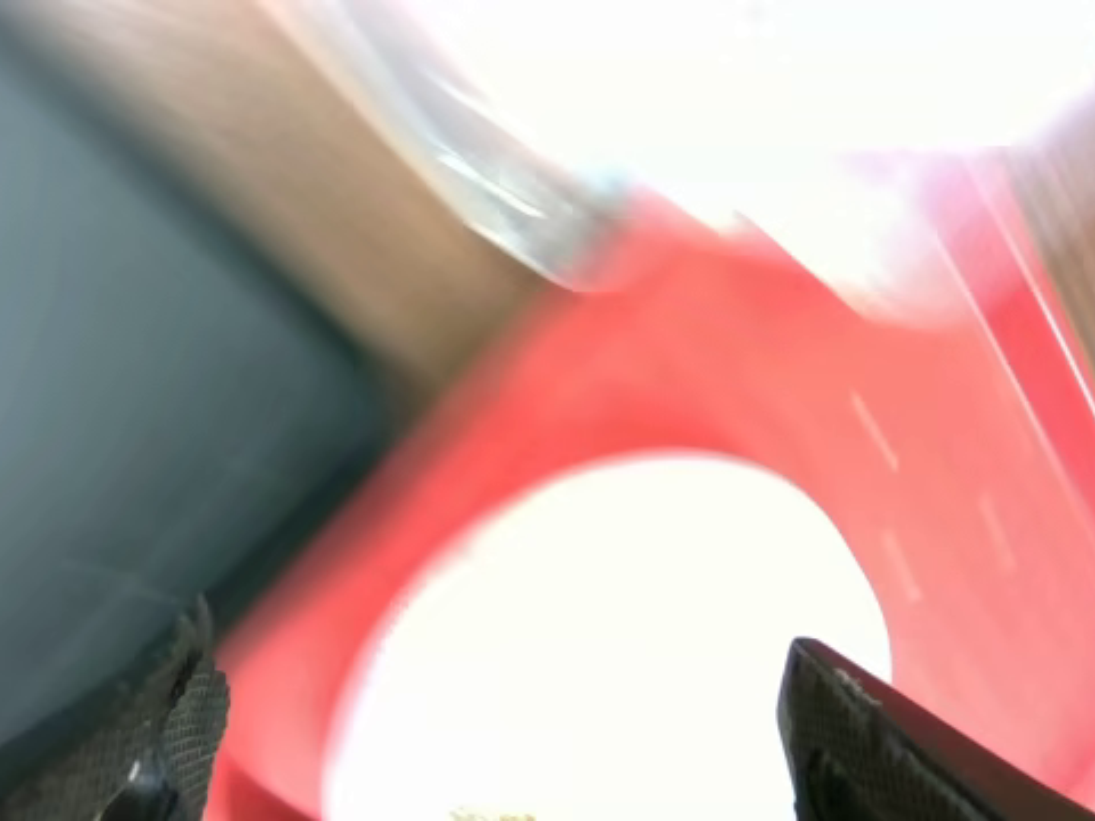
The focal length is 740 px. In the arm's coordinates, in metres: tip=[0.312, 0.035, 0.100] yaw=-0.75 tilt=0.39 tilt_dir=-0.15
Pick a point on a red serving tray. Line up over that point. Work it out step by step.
Red serving tray: pixel (934, 425)
Where the gripper would land: (362, 445)
Error right in the picture ≈ 0.208 m
Error up in the picture ≈ -0.010 m, after correcting for the viewing angle (in raw pixels, the point is above the landing spot)
Picture right, in the arm's axes = (cos(yaw), sin(yaw)) = (cos(-0.75), sin(-0.75)) = (0.732, -0.682)
Picture up, in the arm's axes = (-sin(yaw), cos(yaw)) = (0.682, 0.732)
Move = error right · picture right + error up · picture up = 0.208 · (0.732, -0.682) + (-0.010) · (0.682, 0.732) = (0.145, -0.149) m
New position = tip + move = (0.312, 0.035) + (0.145, -0.149) = (0.457, -0.114) m
Length of the move = √(0.145² + (-0.149)²) = 0.208 m
Lined up already (within 0.02 m)? 0.208 ≥ 0.02, so no
